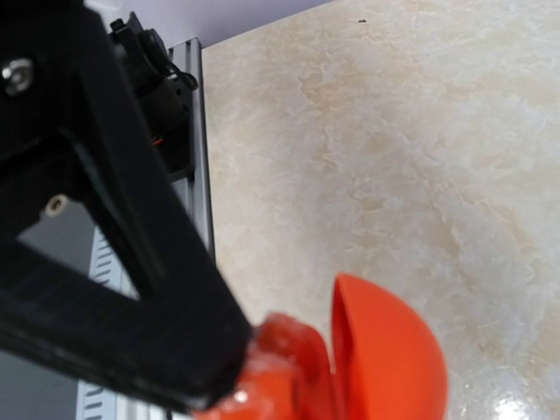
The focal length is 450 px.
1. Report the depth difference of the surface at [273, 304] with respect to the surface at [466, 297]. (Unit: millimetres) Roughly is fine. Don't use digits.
Forty-seven millimetres
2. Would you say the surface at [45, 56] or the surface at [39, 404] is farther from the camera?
The surface at [39, 404]
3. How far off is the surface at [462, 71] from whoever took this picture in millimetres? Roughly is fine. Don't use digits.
Four hundred thirty-four millimetres
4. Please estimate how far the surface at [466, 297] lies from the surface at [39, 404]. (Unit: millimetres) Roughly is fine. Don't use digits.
Three hundred fifty-five millimetres
